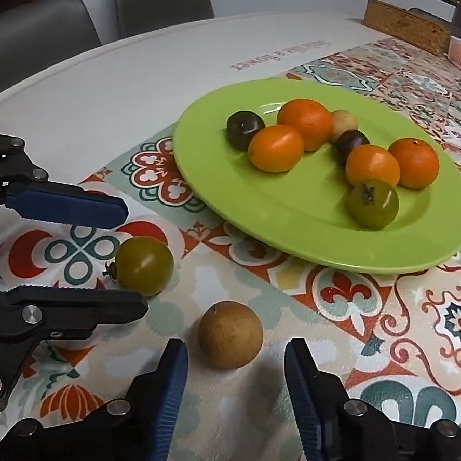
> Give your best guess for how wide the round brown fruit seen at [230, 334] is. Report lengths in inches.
1.0 inches
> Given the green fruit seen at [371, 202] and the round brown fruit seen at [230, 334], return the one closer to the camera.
the round brown fruit
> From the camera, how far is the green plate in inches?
6.9 inches
